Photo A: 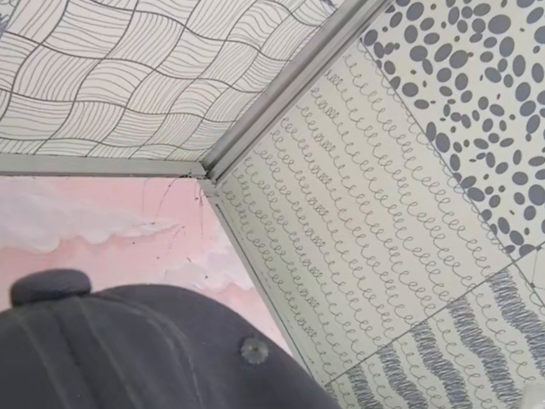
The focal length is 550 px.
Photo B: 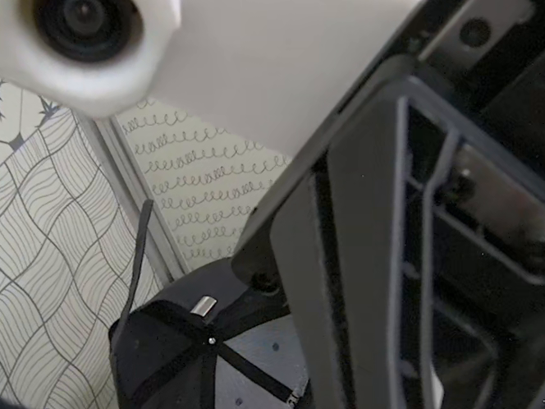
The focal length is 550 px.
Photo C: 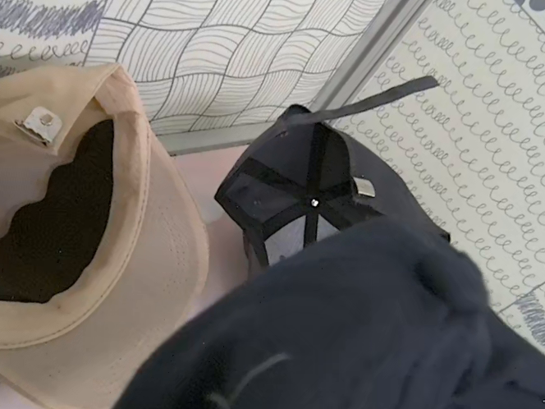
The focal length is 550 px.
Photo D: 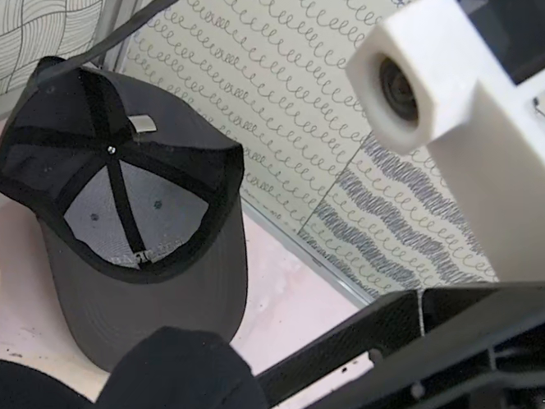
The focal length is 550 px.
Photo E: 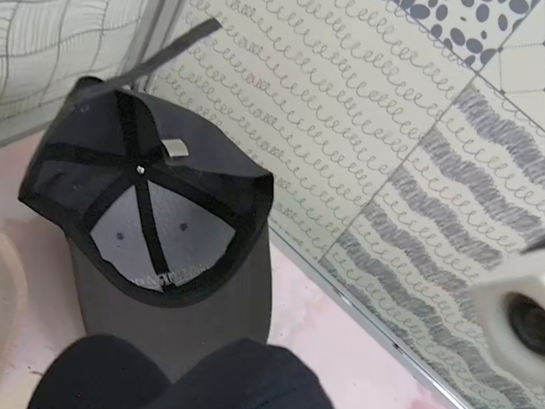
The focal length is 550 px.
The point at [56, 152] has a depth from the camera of 502 mm.
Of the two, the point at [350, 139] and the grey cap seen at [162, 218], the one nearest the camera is the grey cap seen at [162, 218].
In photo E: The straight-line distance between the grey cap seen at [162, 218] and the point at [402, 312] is 346 mm.
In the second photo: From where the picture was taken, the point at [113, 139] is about 690 mm away.
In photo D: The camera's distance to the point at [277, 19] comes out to 652 mm.
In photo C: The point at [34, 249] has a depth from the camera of 397 mm.
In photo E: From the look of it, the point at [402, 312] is 723 mm from the camera.
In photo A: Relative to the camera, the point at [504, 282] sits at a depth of 633 mm.
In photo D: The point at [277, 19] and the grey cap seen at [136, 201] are 257 mm apart.
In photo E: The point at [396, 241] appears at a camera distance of 690 mm.
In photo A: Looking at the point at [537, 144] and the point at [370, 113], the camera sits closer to the point at [537, 144].
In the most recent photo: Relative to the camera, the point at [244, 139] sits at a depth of 739 mm.
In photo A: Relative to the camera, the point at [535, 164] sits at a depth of 615 mm.
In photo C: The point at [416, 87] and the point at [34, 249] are 323 mm apart.
